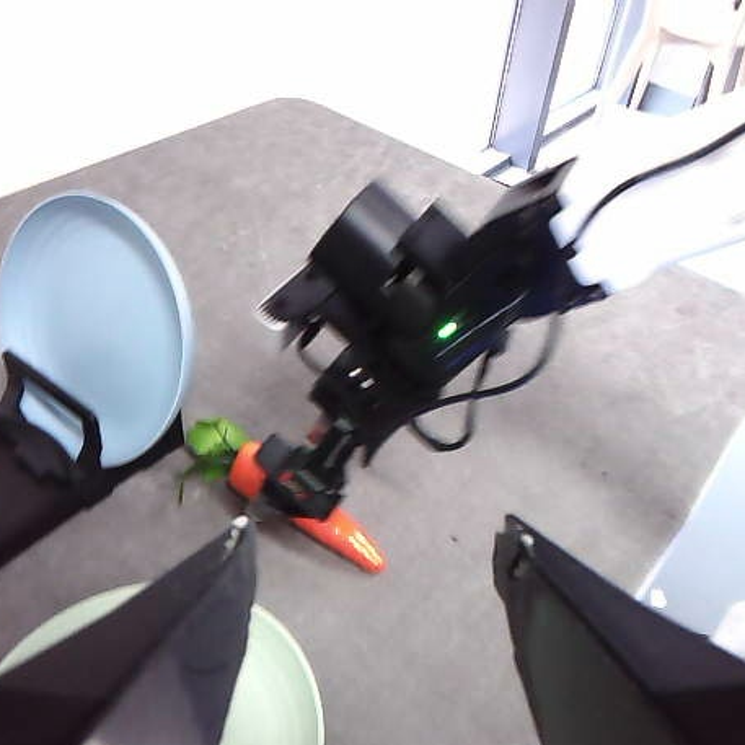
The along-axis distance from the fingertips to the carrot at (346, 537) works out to 349 millimetres.
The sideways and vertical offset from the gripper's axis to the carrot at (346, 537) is 23 millimetres left and 214 millimetres down.
